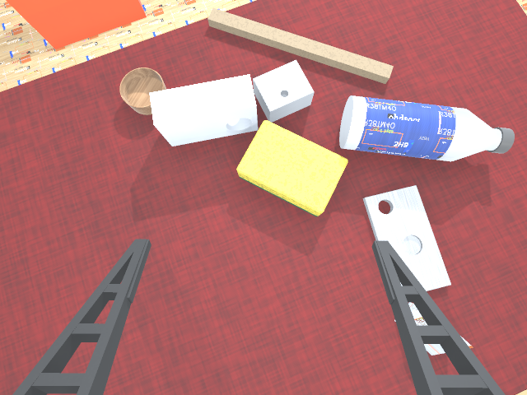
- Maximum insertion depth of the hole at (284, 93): 1.1 centimetres
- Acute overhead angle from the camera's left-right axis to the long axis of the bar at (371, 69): 21 degrees
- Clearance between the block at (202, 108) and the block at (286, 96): 0.8 centimetres
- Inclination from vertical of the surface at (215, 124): 0 degrees
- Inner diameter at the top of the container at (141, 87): 5.5 centimetres
